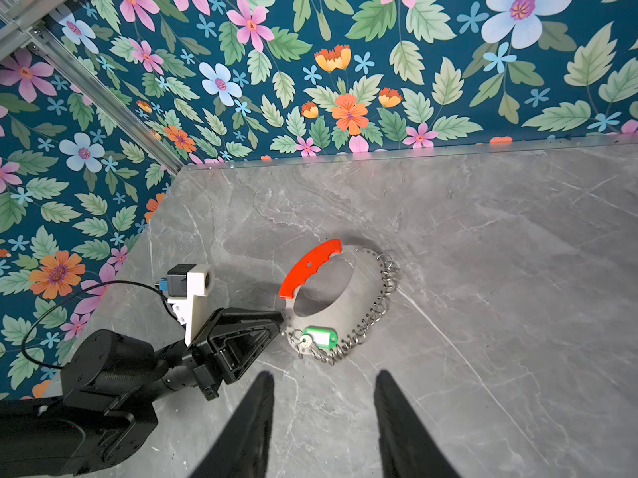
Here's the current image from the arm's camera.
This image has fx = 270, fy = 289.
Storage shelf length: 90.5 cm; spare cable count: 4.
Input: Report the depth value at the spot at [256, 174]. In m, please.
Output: The depth of the spot at [256, 174] is 0.649 meters.
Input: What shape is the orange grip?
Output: It is a curved arc with a wavy inner edge.
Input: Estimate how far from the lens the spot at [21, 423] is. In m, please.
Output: The spot at [21, 423] sits 0.261 meters from the camera.
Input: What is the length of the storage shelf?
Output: 90.5 cm
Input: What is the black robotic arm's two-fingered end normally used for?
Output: Gripping
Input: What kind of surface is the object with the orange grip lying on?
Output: A grey marble-patterned surface
